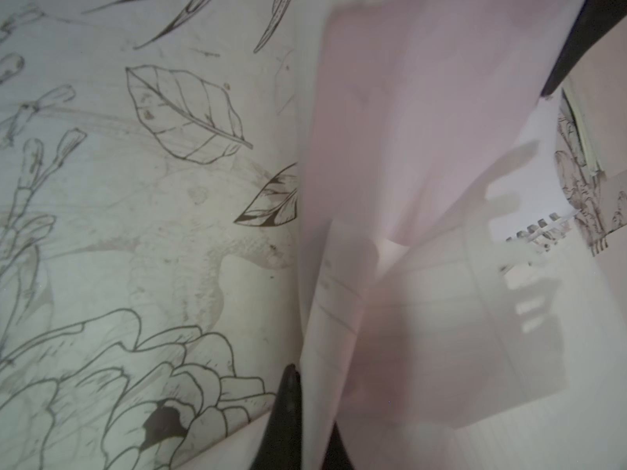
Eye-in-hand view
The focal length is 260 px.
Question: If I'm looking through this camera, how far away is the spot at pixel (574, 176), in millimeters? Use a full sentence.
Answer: The spot at pixel (574, 176) lies at roughly 244 millimeters from the camera.

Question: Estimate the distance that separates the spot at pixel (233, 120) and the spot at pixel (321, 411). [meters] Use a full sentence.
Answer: The spot at pixel (233, 120) and the spot at pixel (321, 411) are 0.12 meters apart.

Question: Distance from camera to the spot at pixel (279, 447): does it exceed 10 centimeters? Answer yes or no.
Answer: no

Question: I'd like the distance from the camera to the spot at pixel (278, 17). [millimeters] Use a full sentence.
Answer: The z-distance from the camera to the spot at pixel (278, 17) is 142 millimeters.

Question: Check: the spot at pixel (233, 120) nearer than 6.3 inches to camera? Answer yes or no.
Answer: yes

